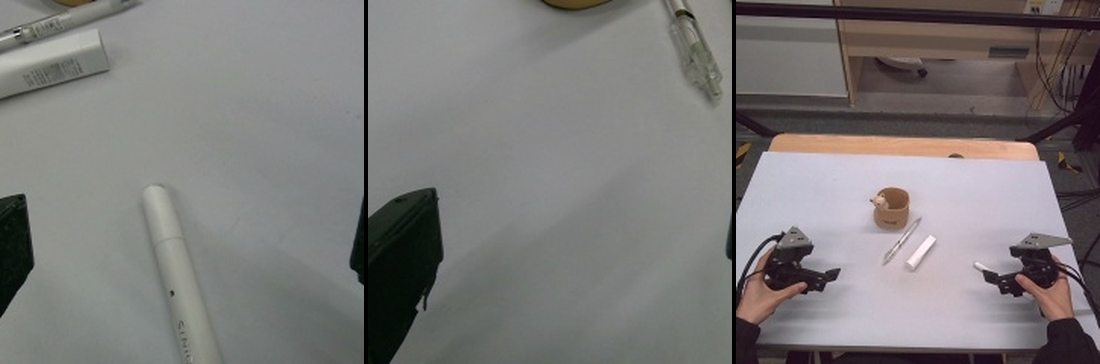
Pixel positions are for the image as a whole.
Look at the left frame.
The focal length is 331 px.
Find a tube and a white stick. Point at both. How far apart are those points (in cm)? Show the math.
Tube: pixel (35, 64), depth ≈ 19.5 cm
White stick: pixel (181, 276), depth ≈ 11.9 cm
Offset across the image ≈ 13.2 cm
Depth offset = 19.5 - 11.9 = 7.6 cm
Straight-line distance = √(offset across the image² + depth offset²) = √(13.2² + 7.6²) = 15.2 cm
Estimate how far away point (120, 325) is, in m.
0.125
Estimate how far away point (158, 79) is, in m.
0.195
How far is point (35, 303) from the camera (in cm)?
13.5
